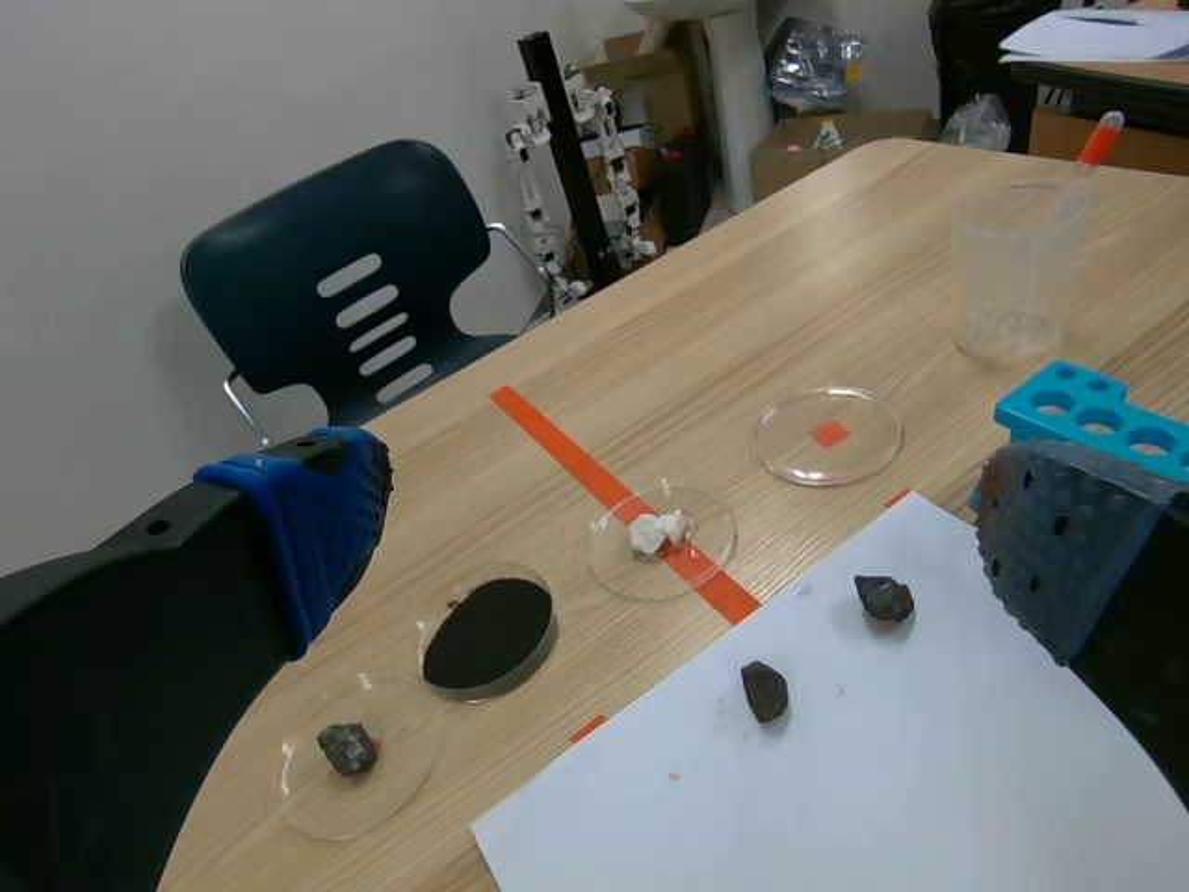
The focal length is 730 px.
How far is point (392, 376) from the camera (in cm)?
128.0
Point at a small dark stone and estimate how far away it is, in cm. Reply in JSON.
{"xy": [766, 688], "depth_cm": 33.9}
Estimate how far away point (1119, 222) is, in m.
0.569
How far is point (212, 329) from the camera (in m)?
1.000
